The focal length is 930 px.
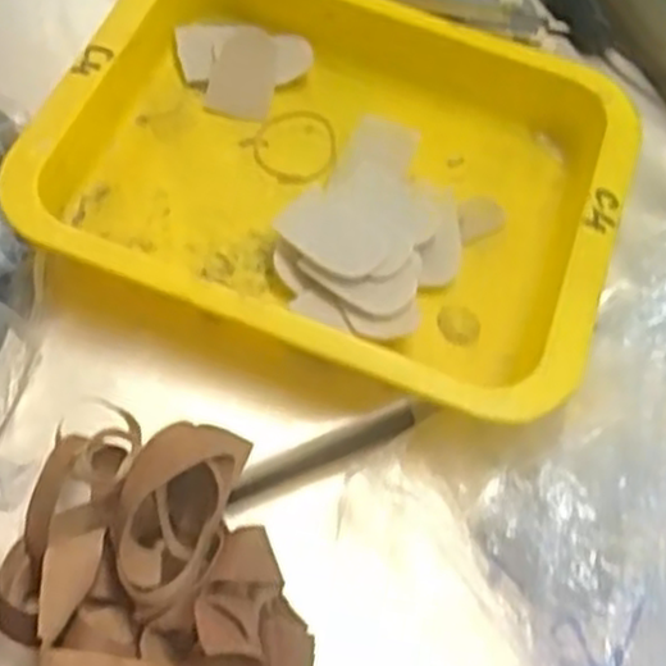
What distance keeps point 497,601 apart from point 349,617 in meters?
0.058

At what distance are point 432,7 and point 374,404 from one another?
0.208 metres

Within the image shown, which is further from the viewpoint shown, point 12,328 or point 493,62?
point 493,62

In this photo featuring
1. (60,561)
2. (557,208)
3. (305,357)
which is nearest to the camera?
(60,561)

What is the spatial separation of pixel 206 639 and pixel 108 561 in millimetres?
52

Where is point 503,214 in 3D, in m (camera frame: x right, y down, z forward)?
(0.083, -0.059, 0.453)

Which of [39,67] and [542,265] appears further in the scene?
[39,67]

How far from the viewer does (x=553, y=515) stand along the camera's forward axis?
36.9 cm

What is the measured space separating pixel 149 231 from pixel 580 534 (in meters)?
0.230

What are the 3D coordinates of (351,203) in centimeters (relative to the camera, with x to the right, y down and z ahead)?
(0.8, -6.1, 42.6)

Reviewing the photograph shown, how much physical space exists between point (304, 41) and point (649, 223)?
19.9 cm

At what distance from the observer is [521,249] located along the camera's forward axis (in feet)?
1.461

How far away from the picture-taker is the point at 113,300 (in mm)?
416

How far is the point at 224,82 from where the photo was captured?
1.536ft

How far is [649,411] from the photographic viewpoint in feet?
1.249

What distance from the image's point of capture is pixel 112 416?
14.43 inches

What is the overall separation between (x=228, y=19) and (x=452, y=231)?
170 millimetres

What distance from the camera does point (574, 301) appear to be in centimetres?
39.7

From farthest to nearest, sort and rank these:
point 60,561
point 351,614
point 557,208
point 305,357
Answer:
point 557,208 → point 305,357 → point 351,614 → point 60,561

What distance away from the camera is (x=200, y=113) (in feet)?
1.526

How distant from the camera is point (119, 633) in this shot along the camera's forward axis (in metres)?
0.336

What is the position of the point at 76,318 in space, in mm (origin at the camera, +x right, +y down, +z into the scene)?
(-115, -7, 413)

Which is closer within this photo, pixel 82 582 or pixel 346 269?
pixel 82 582
